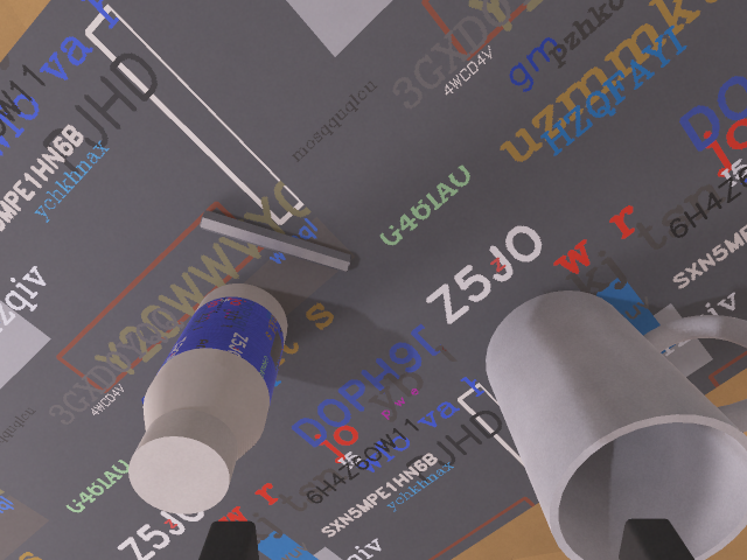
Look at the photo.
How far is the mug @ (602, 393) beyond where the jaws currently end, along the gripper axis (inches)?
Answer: 3.3 in
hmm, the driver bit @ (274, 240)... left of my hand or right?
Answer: left
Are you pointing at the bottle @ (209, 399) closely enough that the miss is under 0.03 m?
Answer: no
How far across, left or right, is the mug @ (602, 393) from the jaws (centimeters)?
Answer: right by 6.5 cm
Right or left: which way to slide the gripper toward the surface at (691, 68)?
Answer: right
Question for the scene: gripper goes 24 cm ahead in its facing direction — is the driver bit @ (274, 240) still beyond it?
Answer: no
